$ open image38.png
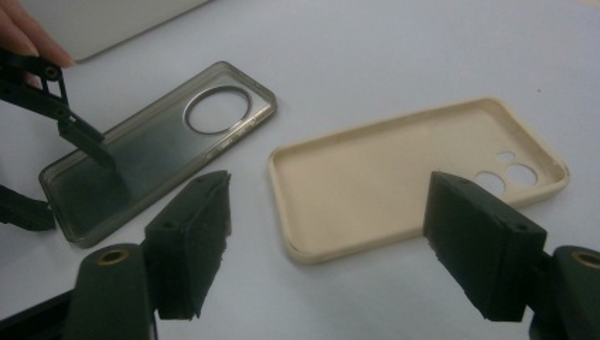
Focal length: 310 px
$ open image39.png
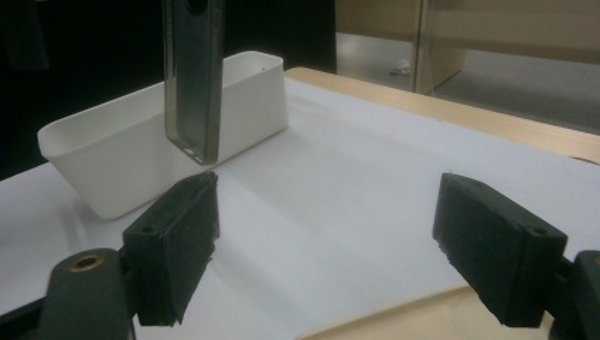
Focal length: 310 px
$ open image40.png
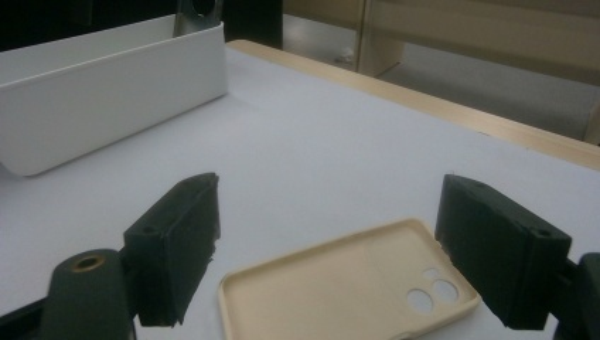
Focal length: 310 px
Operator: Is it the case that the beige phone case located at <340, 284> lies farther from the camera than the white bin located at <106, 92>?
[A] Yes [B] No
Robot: B
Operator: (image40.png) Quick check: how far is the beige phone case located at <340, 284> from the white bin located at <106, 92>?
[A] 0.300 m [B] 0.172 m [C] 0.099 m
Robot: A
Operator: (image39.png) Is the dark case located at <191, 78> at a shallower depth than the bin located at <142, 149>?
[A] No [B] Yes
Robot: B
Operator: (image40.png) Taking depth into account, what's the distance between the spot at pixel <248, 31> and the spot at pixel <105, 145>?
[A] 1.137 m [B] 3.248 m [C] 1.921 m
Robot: A
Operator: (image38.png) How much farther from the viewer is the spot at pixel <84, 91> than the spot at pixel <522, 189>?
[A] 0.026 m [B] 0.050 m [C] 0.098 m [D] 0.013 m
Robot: C
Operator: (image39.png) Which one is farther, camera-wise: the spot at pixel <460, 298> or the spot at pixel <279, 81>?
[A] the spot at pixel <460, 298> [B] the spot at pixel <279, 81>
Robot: B
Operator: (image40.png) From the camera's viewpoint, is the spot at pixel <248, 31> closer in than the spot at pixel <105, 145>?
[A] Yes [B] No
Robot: B
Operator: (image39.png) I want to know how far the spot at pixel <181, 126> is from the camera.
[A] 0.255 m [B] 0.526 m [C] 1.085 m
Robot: A
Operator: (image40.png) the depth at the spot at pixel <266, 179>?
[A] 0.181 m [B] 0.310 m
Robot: B
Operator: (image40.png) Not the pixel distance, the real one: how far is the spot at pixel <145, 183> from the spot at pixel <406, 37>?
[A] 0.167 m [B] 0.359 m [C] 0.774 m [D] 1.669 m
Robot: D
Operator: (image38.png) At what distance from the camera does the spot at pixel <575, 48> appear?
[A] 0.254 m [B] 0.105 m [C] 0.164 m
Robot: A
